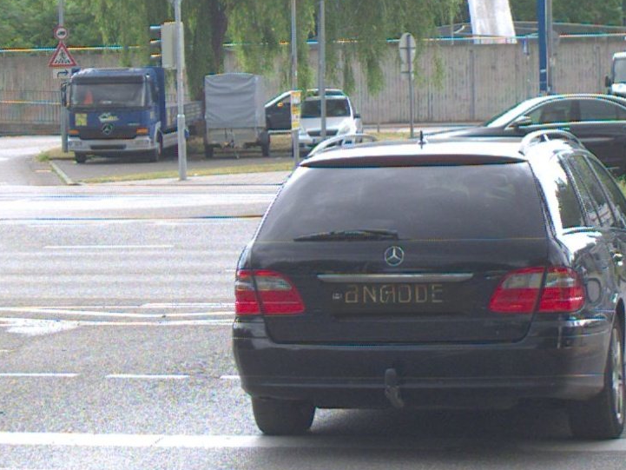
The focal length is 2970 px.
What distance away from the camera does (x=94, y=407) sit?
16.4 m

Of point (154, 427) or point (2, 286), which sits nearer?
point (154, 427)

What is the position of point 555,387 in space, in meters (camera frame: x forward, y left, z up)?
(13.46, -1.09, -0.68)

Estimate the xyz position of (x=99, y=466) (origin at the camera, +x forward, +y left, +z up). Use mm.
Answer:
(13759, 986, -1061)

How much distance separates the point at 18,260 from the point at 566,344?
17.7m

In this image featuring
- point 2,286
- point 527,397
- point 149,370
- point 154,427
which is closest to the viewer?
point 527,397

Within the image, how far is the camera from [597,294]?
534 inches

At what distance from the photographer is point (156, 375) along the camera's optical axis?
60.5 ft

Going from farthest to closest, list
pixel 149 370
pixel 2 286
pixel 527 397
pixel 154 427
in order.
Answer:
pixel 2 286, pixel 149 370, pixel 154 427, pixel 527 397

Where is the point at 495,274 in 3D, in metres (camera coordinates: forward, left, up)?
(13.48, -0.82, -0.18)

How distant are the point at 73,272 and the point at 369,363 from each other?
15.4 m

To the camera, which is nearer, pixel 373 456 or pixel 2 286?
pixel 373 456

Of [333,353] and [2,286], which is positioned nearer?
[333,353]

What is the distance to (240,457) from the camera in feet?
46.7

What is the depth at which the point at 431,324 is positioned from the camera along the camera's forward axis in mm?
13482

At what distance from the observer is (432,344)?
44.2ft

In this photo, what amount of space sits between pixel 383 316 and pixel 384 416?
501 mm

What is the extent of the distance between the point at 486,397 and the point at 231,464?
1.27 m

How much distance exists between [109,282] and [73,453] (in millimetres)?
13077

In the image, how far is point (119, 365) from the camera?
1916 centimetres

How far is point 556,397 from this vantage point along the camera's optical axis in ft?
44.0

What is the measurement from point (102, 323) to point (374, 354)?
9238mm

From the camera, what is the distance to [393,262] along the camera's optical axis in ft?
44.5
